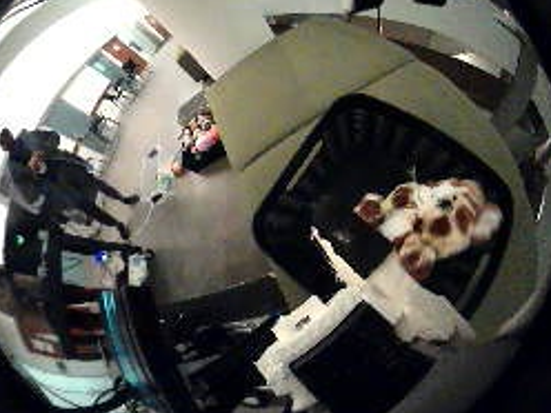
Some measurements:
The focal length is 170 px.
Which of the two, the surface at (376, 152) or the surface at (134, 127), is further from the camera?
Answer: The surface at (134, 127).
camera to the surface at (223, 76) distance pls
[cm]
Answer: Around 64.5 centimetres.
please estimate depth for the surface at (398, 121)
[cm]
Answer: Around 21.4 centimetres.
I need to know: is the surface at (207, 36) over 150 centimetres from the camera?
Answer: No.
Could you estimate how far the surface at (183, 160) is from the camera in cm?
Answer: Around 113.1 centimetres.
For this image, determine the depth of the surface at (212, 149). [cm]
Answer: Around 109.5 centimetres.
